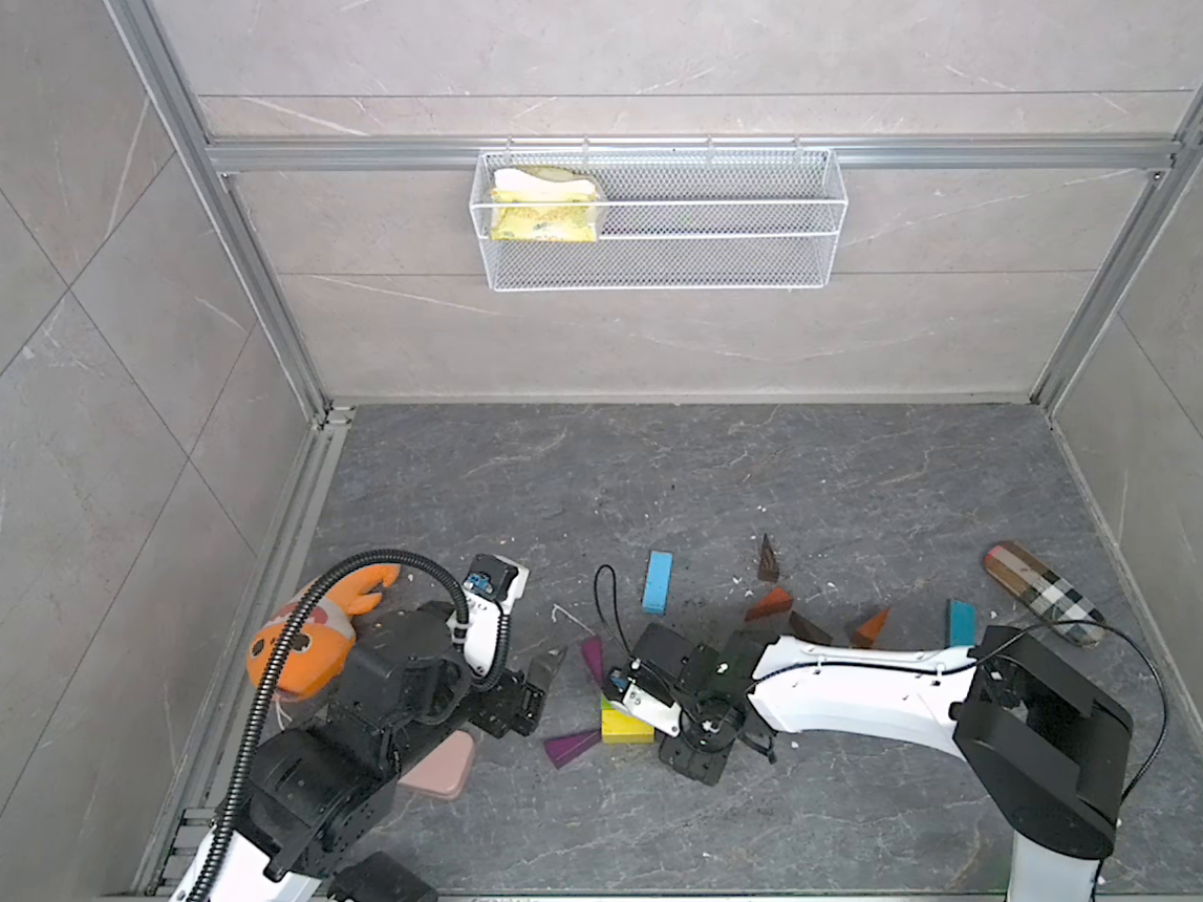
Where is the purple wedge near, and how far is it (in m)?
(563, 749), 0.858 m
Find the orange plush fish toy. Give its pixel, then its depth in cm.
(328, 632), 88.4 cm
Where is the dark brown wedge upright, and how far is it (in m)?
(769, 570), 1.004 m
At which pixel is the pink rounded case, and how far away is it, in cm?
(446, 773), 83.9 cm
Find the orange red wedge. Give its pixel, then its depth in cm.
(779, 601), 97.1 cm
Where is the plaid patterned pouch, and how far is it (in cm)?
(1054, 602), 96.8 cm
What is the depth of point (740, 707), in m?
0.621
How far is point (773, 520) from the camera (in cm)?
108.7
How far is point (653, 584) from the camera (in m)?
1.002
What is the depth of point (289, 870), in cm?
45.5
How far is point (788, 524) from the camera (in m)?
1.079
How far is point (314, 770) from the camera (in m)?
0.487
